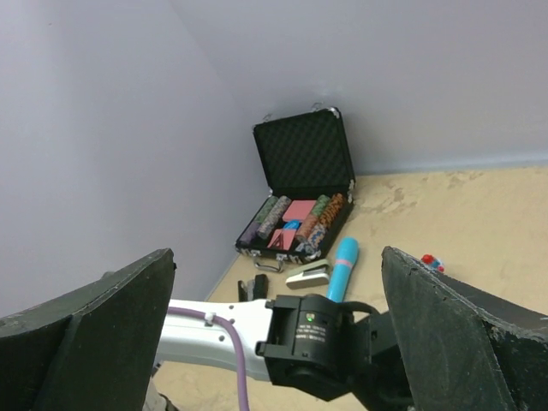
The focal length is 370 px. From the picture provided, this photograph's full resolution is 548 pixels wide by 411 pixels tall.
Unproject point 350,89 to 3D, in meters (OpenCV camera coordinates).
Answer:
(0.178, -0.269, 0.863)

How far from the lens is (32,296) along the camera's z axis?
29.16 inches

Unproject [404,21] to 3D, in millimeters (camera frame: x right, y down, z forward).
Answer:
(244, -343, 690)

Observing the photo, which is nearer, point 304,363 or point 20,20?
point 304,363

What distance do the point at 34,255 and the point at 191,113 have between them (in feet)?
1.646

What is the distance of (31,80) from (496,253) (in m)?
0.938

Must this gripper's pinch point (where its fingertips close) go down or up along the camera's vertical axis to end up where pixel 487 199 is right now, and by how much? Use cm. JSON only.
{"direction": "up", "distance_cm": 3.9}

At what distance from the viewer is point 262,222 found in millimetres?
1030

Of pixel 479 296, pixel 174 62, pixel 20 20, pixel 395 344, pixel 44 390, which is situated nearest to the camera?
pixel 44 390

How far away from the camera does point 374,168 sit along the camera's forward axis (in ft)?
3.220

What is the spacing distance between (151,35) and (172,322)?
0.797 metres

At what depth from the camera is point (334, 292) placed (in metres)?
0.726

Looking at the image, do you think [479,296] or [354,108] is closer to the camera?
[479,296]

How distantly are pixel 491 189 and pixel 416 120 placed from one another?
218 millimetres

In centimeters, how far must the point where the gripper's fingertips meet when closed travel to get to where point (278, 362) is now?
20.3

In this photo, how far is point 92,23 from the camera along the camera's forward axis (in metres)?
0.822

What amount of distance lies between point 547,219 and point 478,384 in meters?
0.695

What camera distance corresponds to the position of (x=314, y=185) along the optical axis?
1.014 metres

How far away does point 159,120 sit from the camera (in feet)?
3.074

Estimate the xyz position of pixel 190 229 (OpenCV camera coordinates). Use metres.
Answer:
(-0.225, 0.066, 1.006)

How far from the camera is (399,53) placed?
2.421ft

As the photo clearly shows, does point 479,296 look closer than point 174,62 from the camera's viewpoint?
Yes

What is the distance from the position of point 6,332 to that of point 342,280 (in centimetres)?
71.3

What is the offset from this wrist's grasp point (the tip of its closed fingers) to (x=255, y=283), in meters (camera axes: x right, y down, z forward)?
(-0.043, 0.158, 0.735)

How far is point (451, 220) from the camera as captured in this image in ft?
2.403

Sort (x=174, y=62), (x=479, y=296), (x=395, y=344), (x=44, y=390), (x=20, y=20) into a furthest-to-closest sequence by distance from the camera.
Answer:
1. (x=174, y=62)
2. (x=20, y=20)
3. (x=395, y=344)
4. (x=479, y=296)
5. (x=44, y=390)

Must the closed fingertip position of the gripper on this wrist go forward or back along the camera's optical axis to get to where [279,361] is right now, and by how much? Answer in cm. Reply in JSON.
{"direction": "forward", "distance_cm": 17.1}
